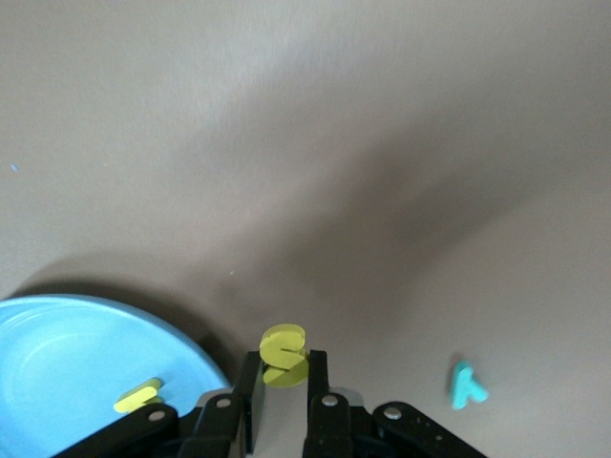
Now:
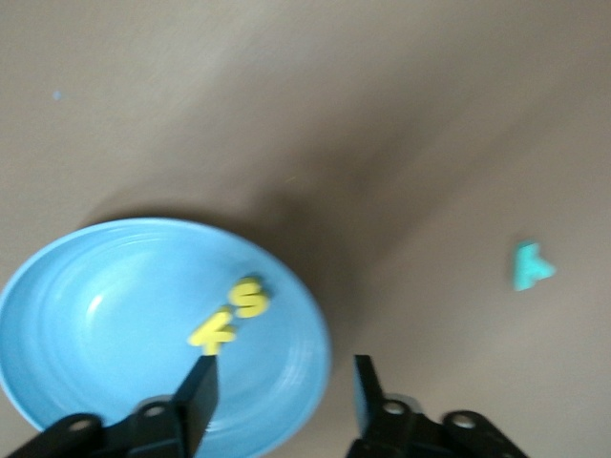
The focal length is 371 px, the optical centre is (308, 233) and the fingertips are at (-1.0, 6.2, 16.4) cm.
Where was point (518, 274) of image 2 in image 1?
[456, 392]
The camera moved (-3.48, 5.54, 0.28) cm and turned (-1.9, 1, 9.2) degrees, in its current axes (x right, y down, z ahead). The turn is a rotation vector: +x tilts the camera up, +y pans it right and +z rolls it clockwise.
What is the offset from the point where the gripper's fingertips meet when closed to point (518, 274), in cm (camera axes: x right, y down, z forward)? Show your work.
Same point in image 1: (456, 392)
Lens distortion: small
With the camera's turn undone = (456, 392) rotated by (1.9, -1, -9.2) degrees = (469, 352)
Parallax in y = 352 - 274 = 78 px
Pixels from centre = 352 - 233 = 119 px
Depth = (focal length * move down - pixels from centre * move ahead) / parallax = (371 * 5.54 - 119 * 0.28) / 78 = (2055.34 - 33.32) / 78 = 2022.02 / 78 = 25.9 cm
Right of the camera = (x - centre x) * depth / focal length = (518 - 308) * 25.9 / 371 = 14.7 cm
Down from the camera = (y - centre y) * depth / focal length = (274 - 233) * 25.9 / 371 = 2.9 cm
From the fingertips = (right, down, depth) - fingertips = (14.7, 2.9, 25.9) - (-1.0, 6.2, 16.4) = (15.7, -3.3, 9.5) cm
Is that point where the fingertips would close? no
